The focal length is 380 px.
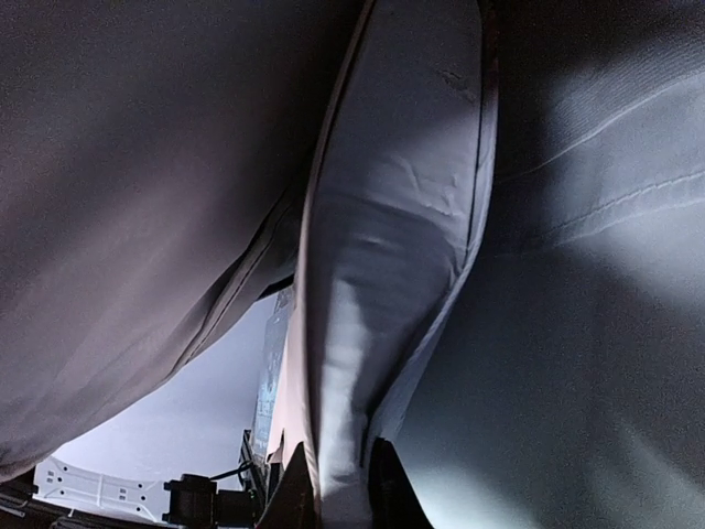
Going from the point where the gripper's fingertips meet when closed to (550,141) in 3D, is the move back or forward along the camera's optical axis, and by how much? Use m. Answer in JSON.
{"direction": "forward", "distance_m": 0.023}

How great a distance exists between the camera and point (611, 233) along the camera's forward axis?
0.089 m

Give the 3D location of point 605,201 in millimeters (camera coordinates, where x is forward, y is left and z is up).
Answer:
(92, -78, 19)

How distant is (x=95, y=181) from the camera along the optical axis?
0.236 feet

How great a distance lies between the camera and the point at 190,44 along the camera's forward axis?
0.223ft

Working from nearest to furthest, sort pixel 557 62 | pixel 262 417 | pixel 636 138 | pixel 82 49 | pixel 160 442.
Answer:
pixel 82 49 < pixel 636 138 < pixel 557 62 < pixel 262 417 < pixel 160 442

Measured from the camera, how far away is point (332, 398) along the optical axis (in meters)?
0.068

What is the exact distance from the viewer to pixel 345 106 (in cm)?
8.2

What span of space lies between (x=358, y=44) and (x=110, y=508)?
569 millimetres

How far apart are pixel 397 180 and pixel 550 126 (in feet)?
0.262

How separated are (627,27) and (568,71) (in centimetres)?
2.9

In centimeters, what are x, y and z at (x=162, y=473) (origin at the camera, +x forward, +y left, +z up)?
(65.5, 38.2, -44.0)

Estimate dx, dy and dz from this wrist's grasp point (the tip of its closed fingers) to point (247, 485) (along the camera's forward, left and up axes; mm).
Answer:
(472, 166, -330)

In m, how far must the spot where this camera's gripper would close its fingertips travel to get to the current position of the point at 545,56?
0.159

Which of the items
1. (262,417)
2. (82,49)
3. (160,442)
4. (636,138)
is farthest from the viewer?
(160,442)

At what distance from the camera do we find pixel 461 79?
0.090 m

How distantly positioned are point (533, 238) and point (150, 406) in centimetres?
74.0

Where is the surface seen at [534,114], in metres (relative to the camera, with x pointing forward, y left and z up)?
(0.125, -0.074, 0.058)

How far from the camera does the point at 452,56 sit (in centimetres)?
9.2

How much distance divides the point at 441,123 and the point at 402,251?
0.115 ft

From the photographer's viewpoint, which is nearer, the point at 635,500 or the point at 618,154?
the point at 635,500

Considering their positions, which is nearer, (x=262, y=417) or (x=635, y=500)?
(x=635, y=500)

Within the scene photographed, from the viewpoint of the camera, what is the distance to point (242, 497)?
483mm

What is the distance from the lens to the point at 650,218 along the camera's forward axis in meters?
0.077

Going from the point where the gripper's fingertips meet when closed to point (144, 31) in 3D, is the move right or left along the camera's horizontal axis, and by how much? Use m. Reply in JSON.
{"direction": "left", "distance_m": 0.040}

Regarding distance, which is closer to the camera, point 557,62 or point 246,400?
point 557,62
